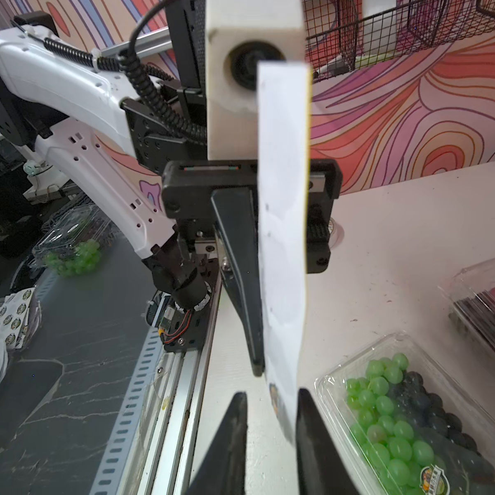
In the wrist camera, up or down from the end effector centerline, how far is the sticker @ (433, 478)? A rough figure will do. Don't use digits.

Down by eighteen centimetres

